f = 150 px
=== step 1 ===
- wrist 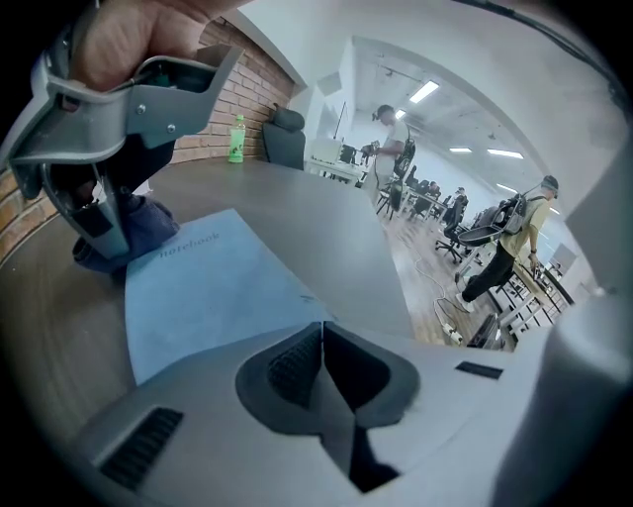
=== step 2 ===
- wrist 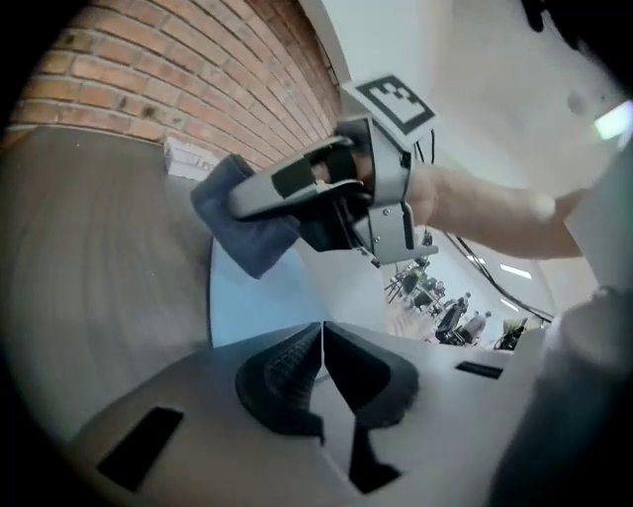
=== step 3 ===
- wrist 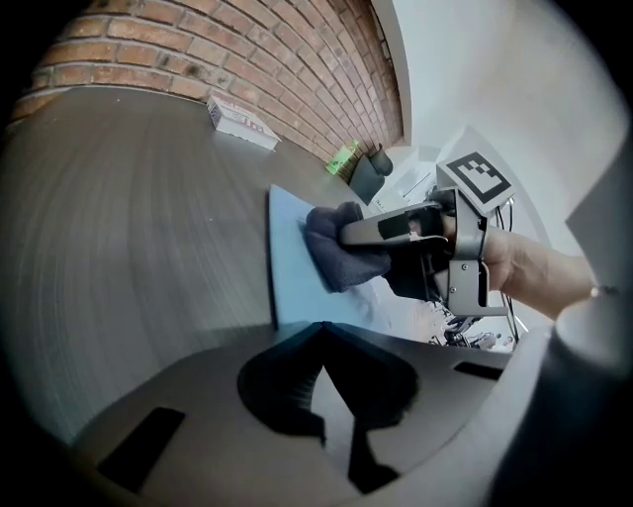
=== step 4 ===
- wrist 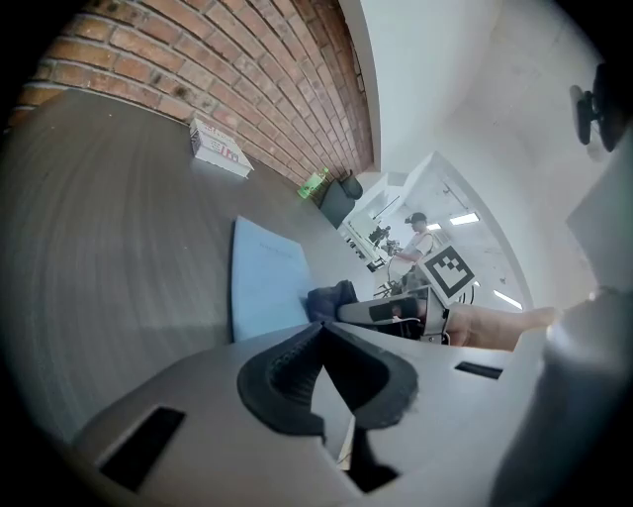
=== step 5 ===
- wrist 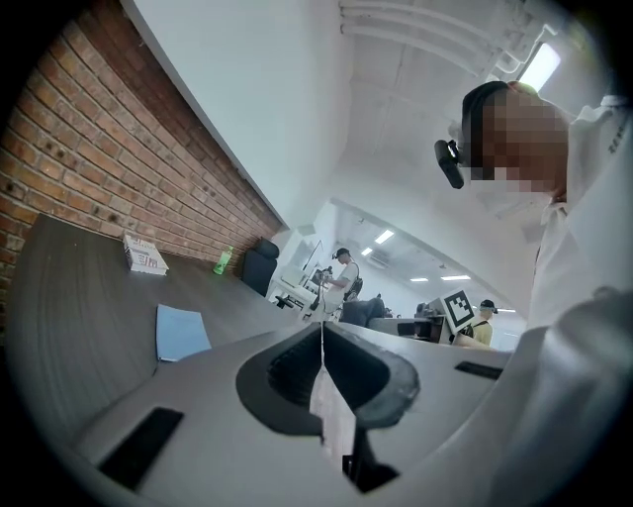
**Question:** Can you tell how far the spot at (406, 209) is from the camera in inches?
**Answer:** Depth: 73.9 inches.

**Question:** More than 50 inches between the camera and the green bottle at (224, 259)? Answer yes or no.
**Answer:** No.

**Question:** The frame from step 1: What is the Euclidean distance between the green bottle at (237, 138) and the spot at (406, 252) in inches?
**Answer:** Somewhere around 87.8 inches.

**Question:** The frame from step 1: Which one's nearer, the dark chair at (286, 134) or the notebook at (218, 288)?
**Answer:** The notebook is nearer.

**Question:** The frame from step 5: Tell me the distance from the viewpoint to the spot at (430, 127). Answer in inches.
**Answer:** About 48.3 inches.

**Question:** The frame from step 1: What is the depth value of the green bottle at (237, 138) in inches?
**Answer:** About 20.0 inches.

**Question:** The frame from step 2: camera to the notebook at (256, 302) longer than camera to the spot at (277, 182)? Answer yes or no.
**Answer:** Yes.

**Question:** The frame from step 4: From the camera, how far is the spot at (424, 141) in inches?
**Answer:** Roughly 47.9 inches from the viewpoint.

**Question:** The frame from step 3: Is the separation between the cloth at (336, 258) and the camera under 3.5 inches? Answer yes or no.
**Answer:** No.

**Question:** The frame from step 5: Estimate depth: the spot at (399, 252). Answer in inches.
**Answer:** About 179.3 inches from the camera.

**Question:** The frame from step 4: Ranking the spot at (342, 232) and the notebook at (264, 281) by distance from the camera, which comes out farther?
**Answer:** Probably the spot at (342, 232).

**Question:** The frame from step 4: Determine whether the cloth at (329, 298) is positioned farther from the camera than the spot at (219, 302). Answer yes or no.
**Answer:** Yes.

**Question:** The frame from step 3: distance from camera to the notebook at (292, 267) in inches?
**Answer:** It's about 5.4 inches away.

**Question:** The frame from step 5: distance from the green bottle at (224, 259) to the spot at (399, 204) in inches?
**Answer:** 84.0 inches

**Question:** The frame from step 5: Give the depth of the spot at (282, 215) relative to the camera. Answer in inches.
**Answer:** Looks like 58.8 inches.

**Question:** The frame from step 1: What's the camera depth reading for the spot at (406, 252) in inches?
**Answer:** Somewhere near 77.9 inches.

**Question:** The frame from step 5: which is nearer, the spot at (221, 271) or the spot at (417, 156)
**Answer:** The spot at (221, 271) is in front.

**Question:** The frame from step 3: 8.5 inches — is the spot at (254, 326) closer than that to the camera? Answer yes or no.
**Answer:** Yes.

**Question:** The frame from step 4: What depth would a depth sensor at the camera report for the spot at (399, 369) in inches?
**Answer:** Maybe 1.9 inches.

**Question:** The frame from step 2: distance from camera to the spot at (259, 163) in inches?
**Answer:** 25.7 inches, roughly.

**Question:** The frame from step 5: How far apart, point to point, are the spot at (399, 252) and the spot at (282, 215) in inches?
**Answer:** Estimated: 169.3 inches.

